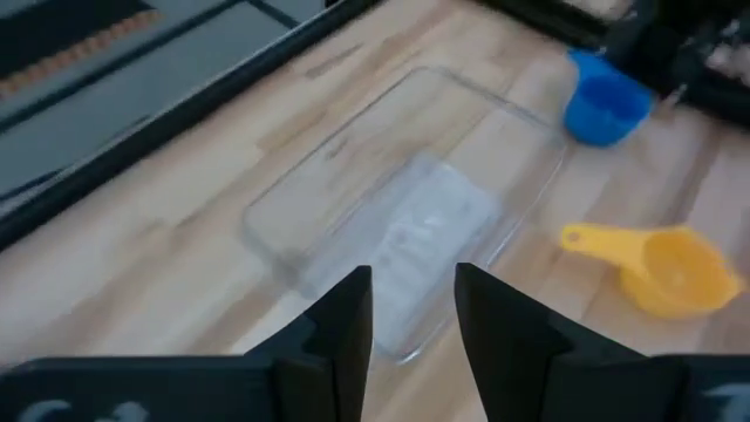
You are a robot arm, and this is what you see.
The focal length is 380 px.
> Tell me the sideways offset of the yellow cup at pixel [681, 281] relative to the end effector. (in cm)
27.2cm to the right
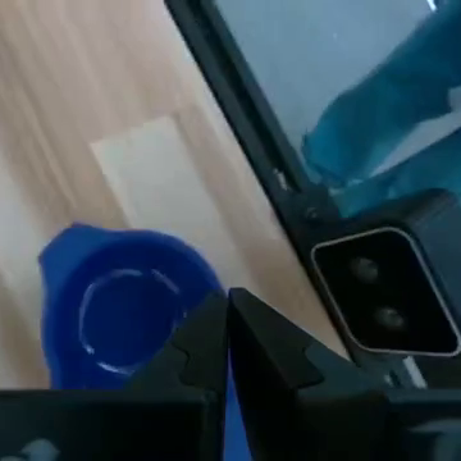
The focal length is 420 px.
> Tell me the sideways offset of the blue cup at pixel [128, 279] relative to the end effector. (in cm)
2.9cm to the left
